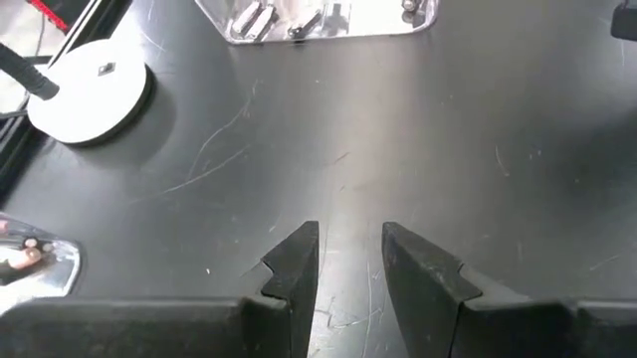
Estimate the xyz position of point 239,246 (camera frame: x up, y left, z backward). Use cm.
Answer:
(-5.2, 6.7, -26.2)

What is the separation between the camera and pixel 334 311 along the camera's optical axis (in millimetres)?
225

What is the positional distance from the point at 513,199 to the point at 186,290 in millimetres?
258

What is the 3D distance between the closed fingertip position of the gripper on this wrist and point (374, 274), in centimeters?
13.2

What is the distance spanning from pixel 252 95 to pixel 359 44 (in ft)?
0.40

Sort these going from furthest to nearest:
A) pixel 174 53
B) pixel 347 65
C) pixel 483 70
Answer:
pixel 174 53
pixel 347 65
pixel 483 70

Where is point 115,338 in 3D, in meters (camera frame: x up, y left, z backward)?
(-0.017, 0.023, -0.035)

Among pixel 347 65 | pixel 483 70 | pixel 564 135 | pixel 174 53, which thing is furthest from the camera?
pixel 174 53

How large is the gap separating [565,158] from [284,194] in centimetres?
21.7

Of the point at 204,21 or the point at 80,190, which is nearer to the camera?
the point at 80,190

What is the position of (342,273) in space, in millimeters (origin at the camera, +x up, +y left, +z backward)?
(-67, -15, -234)

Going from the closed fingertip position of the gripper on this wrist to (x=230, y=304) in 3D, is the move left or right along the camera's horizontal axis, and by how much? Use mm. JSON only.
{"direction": "left", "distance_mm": 20}

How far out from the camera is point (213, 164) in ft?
1.00

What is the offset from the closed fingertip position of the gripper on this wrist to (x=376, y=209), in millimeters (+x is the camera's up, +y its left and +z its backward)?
(-2, -32, -140)

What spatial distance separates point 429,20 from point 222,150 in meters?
0.24

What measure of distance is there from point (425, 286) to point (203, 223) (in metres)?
0.24

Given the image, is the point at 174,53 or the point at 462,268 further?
the point at 174,53

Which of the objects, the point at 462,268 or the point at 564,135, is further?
the point at 564,135

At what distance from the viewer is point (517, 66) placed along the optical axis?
11.02 inches

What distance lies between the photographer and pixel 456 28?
0.31 meters

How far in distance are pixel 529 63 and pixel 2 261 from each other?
500 mm

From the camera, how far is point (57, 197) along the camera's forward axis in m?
0.33

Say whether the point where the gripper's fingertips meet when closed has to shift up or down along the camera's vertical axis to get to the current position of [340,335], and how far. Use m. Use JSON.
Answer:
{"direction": "down", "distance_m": 0.085}

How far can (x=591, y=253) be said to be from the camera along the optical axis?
20.6 cm

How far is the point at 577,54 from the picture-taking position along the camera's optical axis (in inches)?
10.72

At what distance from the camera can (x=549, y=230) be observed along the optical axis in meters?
0.22

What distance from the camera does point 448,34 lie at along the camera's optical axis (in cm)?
31.2
